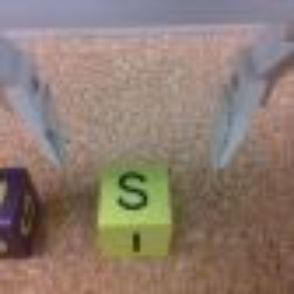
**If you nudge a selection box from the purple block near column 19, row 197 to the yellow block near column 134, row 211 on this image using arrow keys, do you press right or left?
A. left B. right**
B

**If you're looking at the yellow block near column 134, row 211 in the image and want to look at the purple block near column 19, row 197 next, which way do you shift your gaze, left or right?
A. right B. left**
B

